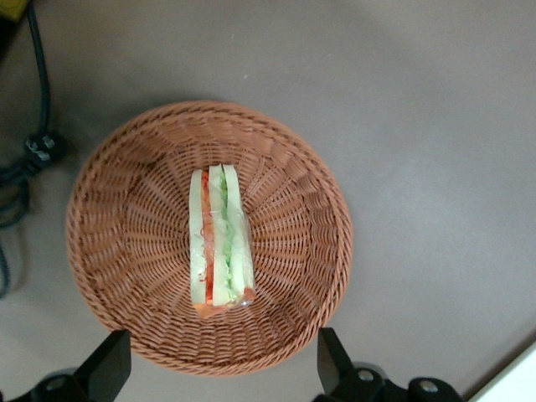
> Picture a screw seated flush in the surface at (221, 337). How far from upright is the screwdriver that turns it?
Roughly 55°.
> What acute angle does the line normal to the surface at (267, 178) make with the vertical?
Roughly 6°.
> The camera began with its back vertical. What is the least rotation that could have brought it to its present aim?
Roughly 80°.
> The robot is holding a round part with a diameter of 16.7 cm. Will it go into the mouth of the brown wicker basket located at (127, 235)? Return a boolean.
True
